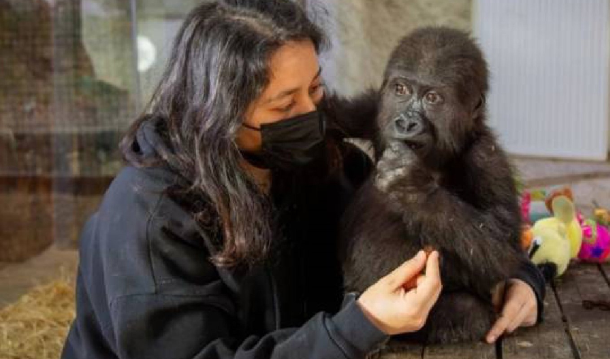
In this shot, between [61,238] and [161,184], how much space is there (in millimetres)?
3137

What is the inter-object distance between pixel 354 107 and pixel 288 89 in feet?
1.58

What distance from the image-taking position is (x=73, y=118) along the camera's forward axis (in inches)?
168

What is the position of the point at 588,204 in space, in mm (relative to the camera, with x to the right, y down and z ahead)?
(1039, 91, 3001)

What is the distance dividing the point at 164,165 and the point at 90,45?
3005 mm

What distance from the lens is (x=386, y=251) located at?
4.97 feet

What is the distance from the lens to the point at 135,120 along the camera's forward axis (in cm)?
154

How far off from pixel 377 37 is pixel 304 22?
3.24 meters

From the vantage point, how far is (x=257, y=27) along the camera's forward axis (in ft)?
4.59

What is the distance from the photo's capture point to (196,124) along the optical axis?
1.38 meters

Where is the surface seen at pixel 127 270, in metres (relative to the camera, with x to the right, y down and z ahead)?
(-0.27, 0.14, 1.28)

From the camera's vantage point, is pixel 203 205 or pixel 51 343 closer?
pixel 203 205

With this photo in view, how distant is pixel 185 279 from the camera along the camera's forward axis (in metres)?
1.30

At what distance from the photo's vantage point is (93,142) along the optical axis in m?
4.30

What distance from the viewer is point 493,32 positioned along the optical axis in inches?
189

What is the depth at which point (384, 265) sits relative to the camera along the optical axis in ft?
4.93

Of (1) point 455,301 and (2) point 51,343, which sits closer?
(1) point 455,301

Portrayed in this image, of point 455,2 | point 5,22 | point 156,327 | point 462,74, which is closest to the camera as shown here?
point 156,327

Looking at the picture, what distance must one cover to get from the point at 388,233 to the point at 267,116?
12.4 inches

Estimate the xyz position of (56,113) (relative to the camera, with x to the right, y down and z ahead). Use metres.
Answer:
(-1.25, -0.33, 4.22)

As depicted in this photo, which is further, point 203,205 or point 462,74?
point 462,74

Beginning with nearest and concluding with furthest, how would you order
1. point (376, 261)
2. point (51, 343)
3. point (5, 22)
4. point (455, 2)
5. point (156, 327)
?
point (156, 327), point (376, 261), point (51, 343), point (5, 22), point (455, 2)

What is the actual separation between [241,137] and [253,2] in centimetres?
24
